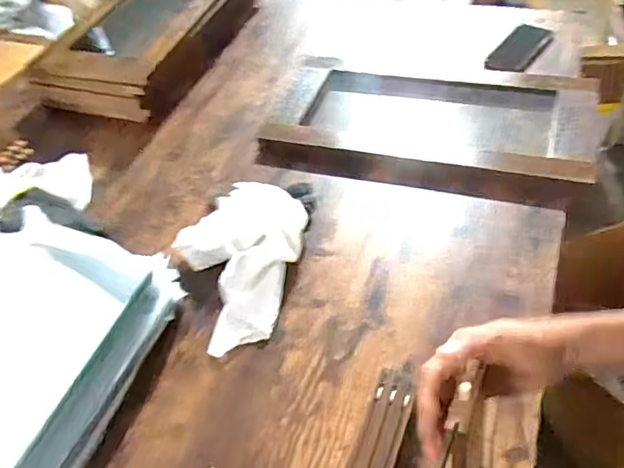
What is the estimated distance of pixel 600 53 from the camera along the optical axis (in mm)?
1588

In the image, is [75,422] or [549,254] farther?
[549,254]

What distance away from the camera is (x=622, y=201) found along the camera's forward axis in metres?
2.027

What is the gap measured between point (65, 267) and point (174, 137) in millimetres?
411

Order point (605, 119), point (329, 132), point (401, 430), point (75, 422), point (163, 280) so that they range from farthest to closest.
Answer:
point (605, 119)
point (329, 132)
point (163, 280)
point (75, 422)
point (401, 430)

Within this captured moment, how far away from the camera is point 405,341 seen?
66.7 centimetres

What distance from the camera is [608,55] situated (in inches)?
63.12

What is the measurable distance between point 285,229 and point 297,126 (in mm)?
270

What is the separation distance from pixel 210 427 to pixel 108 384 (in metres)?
0.139

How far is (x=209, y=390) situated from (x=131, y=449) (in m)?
0.111

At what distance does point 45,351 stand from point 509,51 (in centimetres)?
102.9

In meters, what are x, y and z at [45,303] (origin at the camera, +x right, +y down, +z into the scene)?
(-0.335, 0.087, 0.676)

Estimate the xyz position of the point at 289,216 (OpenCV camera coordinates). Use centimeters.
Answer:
(-3.4, -2.7, 78.5)

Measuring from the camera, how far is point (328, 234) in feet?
2.648

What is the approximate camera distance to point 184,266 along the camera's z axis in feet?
2.594

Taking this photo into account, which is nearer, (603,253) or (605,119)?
(603,253)

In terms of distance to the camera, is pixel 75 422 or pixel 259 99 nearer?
pixel 75 422

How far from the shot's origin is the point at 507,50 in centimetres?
110.5

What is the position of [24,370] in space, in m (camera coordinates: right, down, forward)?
(-0.342, 0.163, 0.641)

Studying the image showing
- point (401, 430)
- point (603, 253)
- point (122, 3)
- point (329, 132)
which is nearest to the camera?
point (401, 430)

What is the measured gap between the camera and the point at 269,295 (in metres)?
0.733

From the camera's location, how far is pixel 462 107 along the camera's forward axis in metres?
0.970

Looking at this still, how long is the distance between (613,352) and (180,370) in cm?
50.9
